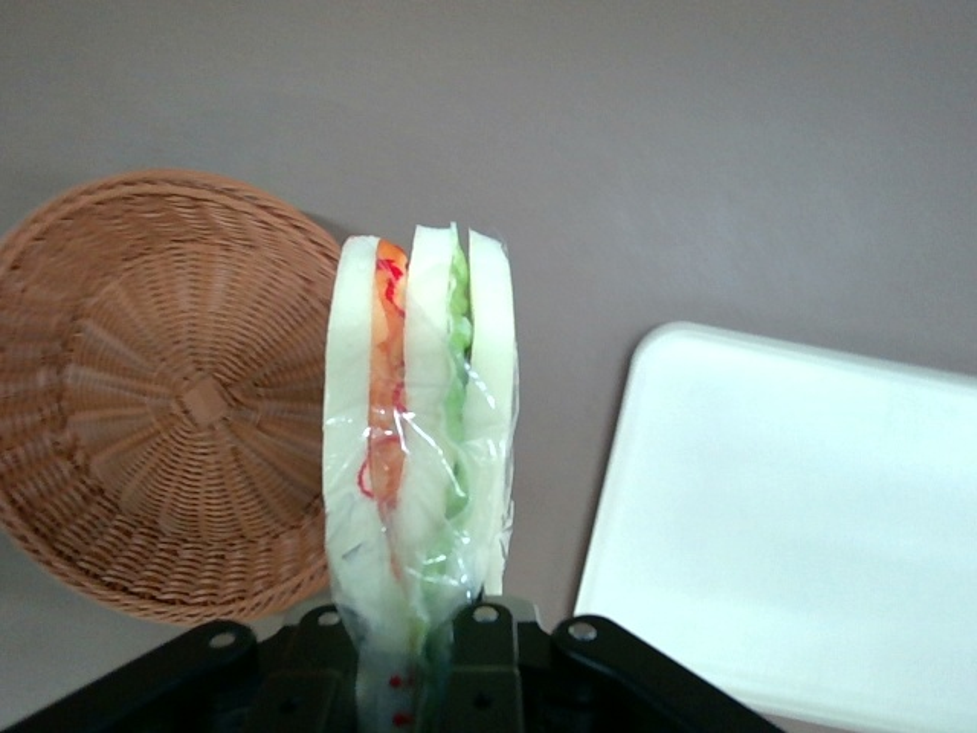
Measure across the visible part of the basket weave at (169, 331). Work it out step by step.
Physical size ≈ 28.9 cm
Edges: (169, 171), (169, 620)
Apparent size = 620 − 171 = 449 px
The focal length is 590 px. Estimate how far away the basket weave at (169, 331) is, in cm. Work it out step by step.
Distance = focal length × physical size ÷ apparent size = 590 × 28.9 ÷ 449 = 38.0 cm
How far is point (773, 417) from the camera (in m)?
0.41
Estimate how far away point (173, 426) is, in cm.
41.4
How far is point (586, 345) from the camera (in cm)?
41.5
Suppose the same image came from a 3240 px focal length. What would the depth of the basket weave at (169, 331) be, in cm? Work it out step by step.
Distance = focal length × physical size ÷ apparent size = 3240 × 28.9 ÷ 449 = 208.5 cm
